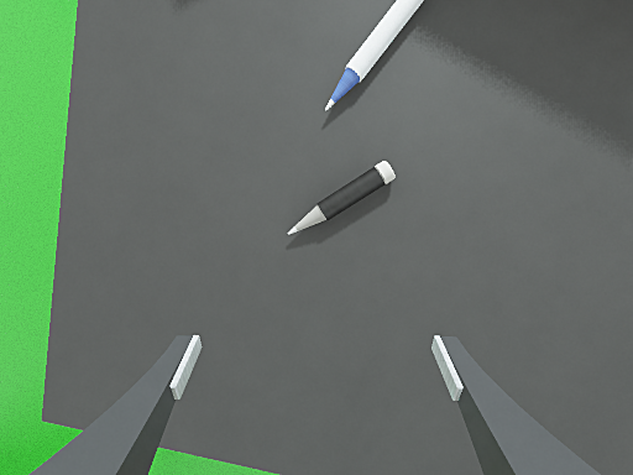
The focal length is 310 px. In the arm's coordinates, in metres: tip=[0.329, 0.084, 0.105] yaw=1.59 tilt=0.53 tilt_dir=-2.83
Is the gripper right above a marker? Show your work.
Marker: pixel (348, 196)
Spot straight below the gripper: (342, 293)
Error right in the image ≈ 0.006 m
Error up in the image ≈ 0.072 m
Image right, in the arm's axes = (cos(yaw), sin(yaw)) = (cos(1.59), sin(1.59)) = (-0.019, 1.000)
Image up, in the arm's axes = (-sin(yaw), cos(yaw)) = (-1.000, -0.019)
Move = error right × image right + error up × image up = 0.006 × (-0.019, 1.000) + 0.072 × (-1.000, -0.019) = (-0.072, 0.005) m
New position = tip + move = (0.329, 0.084) + (-0.072, 0.005) = (0.257, 0.089) m
Length of the move = √((-0.072)² + 0.005²) = 0.072 m
Lined up (within 0.02 m)? 0.072 ≥ 0.02, so no
